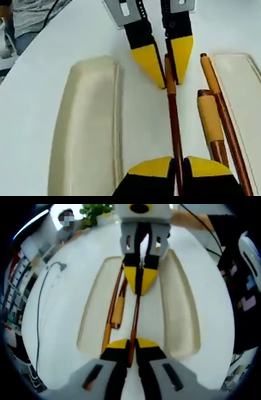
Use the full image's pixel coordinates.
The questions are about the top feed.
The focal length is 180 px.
the cutlery case @ <85, 128> camera range - 0.16 m
depth at the point at <96, 28> - 0.28 m
Euclidean the cutlery case @ <85, 128>–the point at <221, 30> - 0.23 m
the point at <96, 28> distance from the point at <211, 158> - 0.26 m
